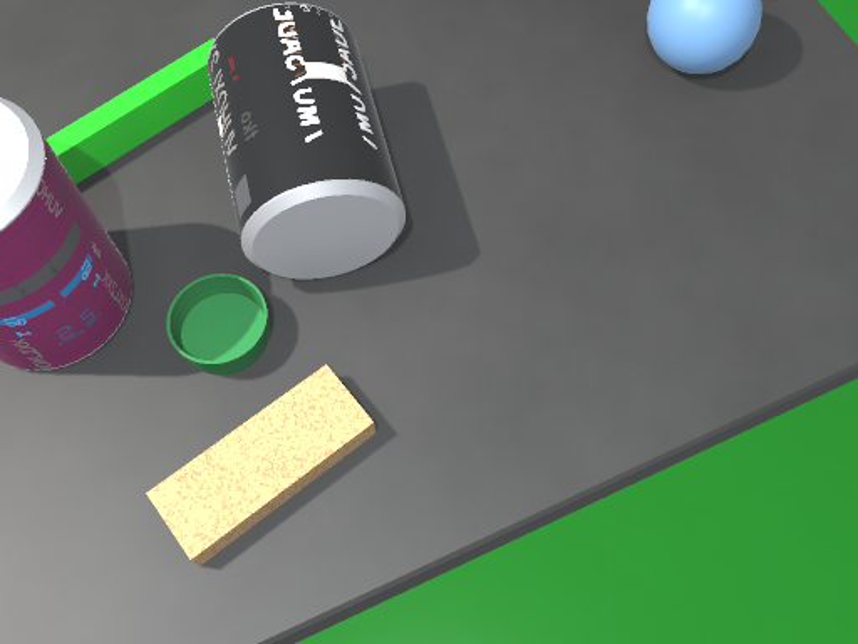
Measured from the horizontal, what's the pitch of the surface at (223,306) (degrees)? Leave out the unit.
0
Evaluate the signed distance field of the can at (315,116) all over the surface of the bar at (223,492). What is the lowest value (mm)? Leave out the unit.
48
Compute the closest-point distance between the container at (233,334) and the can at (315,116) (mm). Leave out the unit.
8
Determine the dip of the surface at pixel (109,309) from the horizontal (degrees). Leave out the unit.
90
